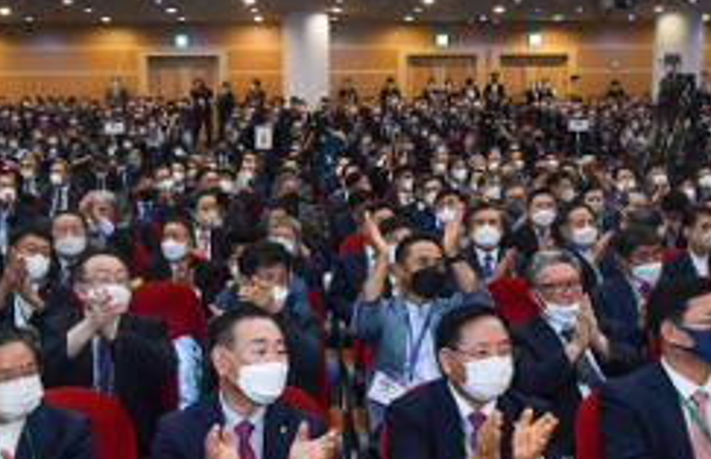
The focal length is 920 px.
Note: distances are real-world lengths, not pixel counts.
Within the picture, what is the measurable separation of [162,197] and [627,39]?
2203 cm

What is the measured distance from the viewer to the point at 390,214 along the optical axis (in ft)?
20.4

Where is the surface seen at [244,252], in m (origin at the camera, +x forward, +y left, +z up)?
(4.04, 0.47, -0.11)

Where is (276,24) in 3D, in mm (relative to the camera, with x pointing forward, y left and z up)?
(28615, 2236, 5932)

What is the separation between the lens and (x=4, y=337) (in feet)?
8.42

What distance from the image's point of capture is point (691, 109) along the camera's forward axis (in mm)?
14082

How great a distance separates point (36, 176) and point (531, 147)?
7481 millimetres

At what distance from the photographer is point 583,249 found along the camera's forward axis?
586cm

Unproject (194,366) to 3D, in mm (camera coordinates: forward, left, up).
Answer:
(3865, 660, -579)

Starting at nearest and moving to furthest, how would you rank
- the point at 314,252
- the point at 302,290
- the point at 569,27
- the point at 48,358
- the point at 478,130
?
the point at 48,358
the point at 302,290
the point at 314,252
the point at 478,130
the point at 569,27

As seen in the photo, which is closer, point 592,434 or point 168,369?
point 592,434

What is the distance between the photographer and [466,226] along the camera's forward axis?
20.2ft

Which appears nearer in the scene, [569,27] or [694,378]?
[694,378]

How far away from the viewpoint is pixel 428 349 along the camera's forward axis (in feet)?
12.5

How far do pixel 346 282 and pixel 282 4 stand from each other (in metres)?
18.6

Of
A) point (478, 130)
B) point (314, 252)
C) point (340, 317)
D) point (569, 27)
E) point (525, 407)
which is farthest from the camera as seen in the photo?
point (569, 27)

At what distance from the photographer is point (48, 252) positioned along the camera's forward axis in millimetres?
4989

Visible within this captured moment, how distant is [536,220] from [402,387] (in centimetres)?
356

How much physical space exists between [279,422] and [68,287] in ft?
8.29

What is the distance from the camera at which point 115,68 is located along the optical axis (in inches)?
1139

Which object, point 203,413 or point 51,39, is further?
point 51,39

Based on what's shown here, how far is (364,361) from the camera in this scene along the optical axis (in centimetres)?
440

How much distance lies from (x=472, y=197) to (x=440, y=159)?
3.95m
